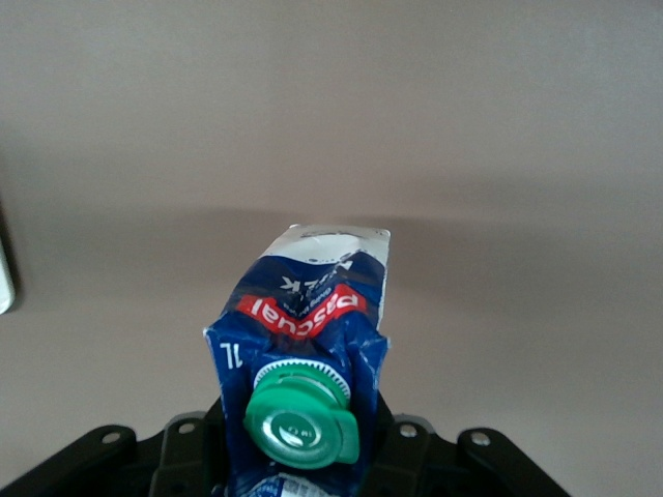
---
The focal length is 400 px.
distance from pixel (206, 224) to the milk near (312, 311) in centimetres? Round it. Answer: roughly 32 centimetres
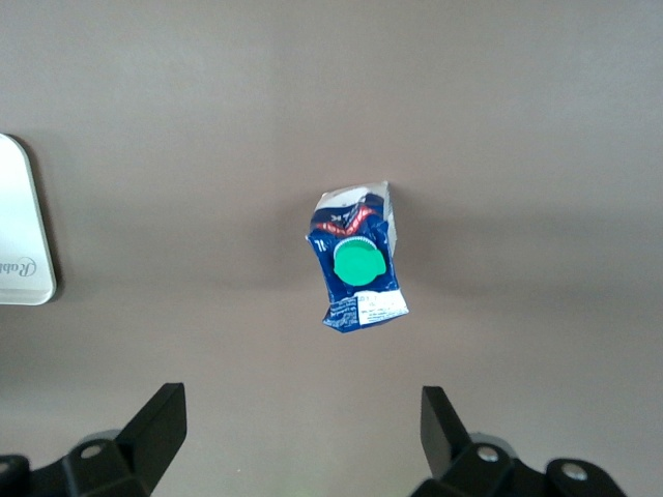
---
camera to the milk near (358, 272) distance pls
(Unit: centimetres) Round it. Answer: roughly 27 centimetres
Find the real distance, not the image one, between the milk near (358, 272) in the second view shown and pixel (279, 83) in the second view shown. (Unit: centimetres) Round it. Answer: roughly 26 centimetres
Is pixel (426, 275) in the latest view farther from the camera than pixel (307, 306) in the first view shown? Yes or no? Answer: yes
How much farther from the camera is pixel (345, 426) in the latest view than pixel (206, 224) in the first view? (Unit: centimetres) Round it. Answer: 11 centimetres
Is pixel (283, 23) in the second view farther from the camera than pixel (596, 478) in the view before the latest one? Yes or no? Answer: no
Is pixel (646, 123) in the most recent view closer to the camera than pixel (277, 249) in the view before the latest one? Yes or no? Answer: no
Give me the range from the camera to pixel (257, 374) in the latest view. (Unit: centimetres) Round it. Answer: roughly 54 centimetres
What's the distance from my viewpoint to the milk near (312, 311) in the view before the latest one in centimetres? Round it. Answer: roughly 15 centimetres
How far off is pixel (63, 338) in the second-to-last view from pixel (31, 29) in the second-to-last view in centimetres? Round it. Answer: roughly 34 centimetres
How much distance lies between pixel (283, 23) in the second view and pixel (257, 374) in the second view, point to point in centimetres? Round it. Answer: roughly 42 centimetres
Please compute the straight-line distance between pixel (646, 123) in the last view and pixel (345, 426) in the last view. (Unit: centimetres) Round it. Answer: roughly 50 centimetres
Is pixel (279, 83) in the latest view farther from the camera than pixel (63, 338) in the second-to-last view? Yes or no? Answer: no
